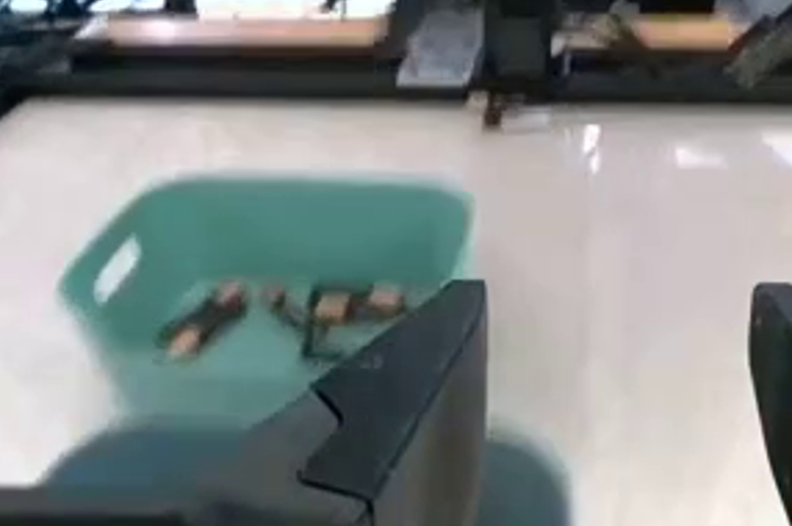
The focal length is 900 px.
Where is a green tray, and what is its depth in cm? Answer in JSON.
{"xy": [289, 231], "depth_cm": 41.9}
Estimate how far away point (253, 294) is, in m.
0.43
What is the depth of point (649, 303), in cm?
42.4
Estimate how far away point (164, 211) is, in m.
0.41
